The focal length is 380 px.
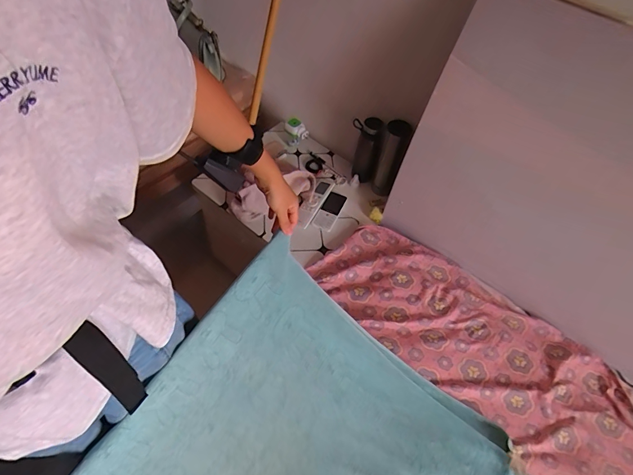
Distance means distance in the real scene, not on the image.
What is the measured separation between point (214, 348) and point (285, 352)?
13.0 cm

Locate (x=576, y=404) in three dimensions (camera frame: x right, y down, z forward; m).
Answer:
(0.521, 0.335, 0.753)

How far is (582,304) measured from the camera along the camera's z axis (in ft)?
2.694

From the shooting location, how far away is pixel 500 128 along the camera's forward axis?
698mm

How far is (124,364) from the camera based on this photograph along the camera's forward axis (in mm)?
393

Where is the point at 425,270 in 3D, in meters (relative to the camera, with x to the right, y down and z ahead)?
(0.266, 0.080, 0.919)

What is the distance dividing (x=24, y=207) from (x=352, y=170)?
98.0 cm

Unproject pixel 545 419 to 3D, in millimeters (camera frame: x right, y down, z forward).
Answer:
(448, 356, 736)

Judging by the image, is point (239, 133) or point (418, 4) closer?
point (239, 133)

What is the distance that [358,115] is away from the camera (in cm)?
102.5

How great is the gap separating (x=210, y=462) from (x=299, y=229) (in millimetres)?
555

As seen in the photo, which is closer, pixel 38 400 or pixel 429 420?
pixel 38 400

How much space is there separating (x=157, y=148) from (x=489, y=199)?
0.724 meters

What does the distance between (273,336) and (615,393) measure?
728mm

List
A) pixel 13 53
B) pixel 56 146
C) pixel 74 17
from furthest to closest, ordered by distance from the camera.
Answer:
1. pixel 56 146
2. pixel 74 17
3. pixel 13 53

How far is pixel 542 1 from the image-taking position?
0.612 meters

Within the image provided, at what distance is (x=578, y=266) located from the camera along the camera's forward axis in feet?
2.615

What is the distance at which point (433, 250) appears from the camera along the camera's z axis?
0.957 metres

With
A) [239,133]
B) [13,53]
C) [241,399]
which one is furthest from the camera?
[241,399]

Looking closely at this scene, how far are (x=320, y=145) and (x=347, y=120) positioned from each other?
169 mm

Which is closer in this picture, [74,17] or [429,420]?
[74,17]

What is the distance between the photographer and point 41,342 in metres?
0.260

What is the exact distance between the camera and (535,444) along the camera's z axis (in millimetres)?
702
